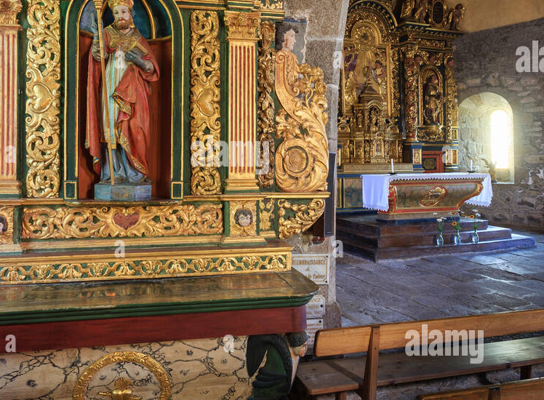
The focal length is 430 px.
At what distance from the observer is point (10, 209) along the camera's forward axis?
2.28 metres

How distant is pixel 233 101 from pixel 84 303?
1440 millimetres

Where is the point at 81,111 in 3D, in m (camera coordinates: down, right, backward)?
(-0.54, -1.17, -2.52)

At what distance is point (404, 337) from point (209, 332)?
117 centimetres

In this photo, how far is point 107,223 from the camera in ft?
8.06

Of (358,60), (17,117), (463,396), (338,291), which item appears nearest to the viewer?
(463,396)

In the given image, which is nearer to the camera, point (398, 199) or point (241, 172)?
point (241, 172)

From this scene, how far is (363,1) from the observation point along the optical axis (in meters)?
10.2

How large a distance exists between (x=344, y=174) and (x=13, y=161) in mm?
7616

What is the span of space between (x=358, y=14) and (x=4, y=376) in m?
10.4

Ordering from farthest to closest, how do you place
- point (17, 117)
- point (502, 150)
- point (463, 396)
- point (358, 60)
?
point (502, 150), point (358, 60), point (17, 117), point (463, 396)

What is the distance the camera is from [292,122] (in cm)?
276

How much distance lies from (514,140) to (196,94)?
34.0 feet

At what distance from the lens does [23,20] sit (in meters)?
2.33

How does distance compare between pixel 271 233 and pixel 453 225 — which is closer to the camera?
pixel 271 233

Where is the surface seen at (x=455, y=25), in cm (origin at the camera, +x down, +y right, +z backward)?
(-433, 450, -1109)

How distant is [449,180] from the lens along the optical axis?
7876 millimetres

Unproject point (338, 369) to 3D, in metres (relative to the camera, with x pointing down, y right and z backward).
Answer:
(1.07, 0.41, -2.81)

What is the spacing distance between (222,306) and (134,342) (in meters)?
0.46

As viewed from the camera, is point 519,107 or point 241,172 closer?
point 241,172

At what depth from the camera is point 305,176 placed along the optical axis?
9.17 feet

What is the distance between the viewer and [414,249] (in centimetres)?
730

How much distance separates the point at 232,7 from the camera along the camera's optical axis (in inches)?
102
